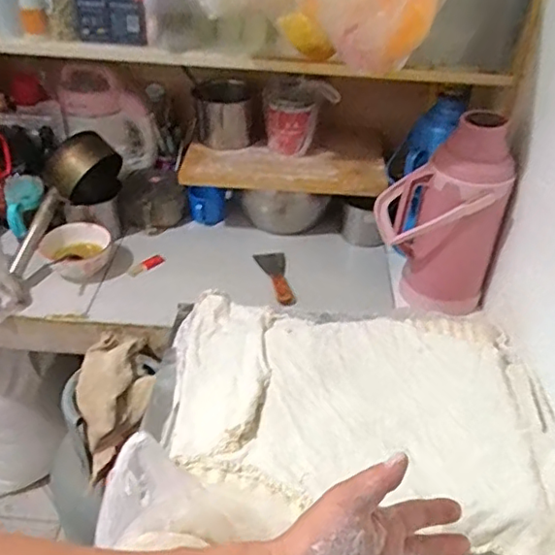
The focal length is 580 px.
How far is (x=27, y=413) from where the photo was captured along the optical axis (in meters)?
1.507

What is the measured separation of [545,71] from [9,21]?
975 mm

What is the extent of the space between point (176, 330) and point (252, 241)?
398mm

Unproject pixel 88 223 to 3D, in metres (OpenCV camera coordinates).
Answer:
(-0.403, -0.115, 1.243)

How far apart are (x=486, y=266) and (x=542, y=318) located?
190 millimetres

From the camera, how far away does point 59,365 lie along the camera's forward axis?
1.429 meters

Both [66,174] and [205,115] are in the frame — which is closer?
[66,174]

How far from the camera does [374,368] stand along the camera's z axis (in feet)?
2.960

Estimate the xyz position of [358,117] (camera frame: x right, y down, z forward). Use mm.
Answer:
(187, -368, 1343)

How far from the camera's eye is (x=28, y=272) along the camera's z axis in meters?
1.190

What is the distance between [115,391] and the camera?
1.031 meters

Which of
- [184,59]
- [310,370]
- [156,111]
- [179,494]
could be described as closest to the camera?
[179,494]

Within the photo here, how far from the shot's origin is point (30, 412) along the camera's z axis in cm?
150.5

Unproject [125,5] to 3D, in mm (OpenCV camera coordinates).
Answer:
(-263, -471, 1007)

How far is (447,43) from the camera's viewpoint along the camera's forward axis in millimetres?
1016

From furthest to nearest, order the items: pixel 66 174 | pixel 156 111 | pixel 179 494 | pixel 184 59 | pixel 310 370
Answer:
pixel 156 111, pixel 66 174, pixel 184 59, pixel 310 370, pixel 179 494

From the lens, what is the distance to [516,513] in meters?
0.719

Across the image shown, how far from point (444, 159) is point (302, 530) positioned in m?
0.811

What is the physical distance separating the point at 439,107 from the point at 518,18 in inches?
8.13

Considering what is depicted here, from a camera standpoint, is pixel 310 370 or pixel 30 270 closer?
pixel 310 370

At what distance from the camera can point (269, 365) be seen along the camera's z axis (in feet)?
2.924

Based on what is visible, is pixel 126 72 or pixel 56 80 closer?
pixel 126 72

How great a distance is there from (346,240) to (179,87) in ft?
1.654
